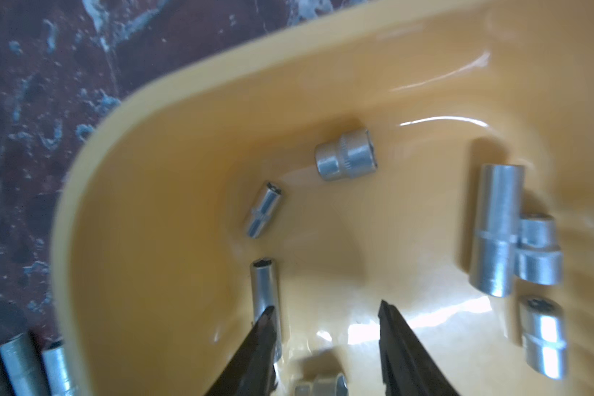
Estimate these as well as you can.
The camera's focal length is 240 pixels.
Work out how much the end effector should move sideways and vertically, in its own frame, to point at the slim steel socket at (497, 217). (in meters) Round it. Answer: right 0.06 m and up 0.03 m
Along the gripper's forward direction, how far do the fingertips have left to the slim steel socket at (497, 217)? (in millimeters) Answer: 15 mm
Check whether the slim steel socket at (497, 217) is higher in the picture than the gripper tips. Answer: yes
